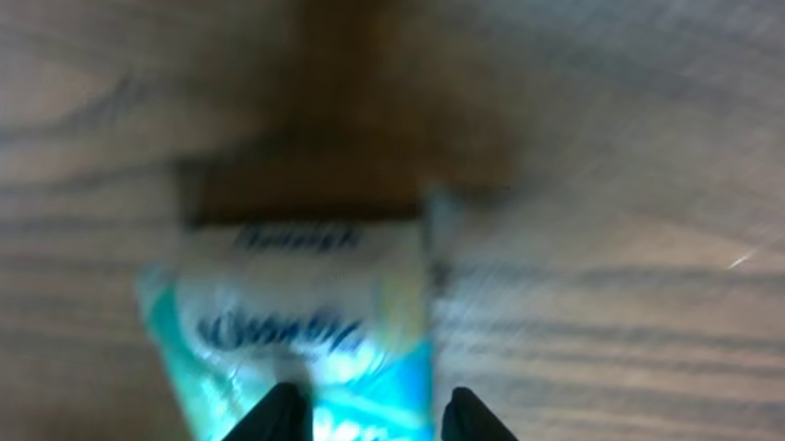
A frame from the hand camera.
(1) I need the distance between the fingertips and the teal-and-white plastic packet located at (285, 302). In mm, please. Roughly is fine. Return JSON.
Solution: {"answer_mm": 29}
